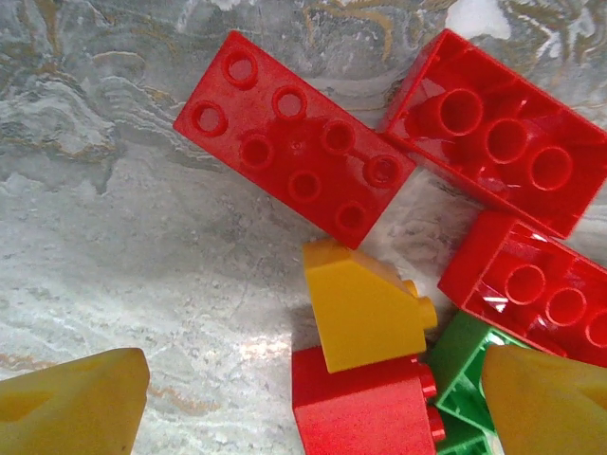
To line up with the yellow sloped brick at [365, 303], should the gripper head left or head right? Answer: right
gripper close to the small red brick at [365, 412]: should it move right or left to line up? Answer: right
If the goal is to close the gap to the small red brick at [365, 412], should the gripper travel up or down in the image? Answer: down
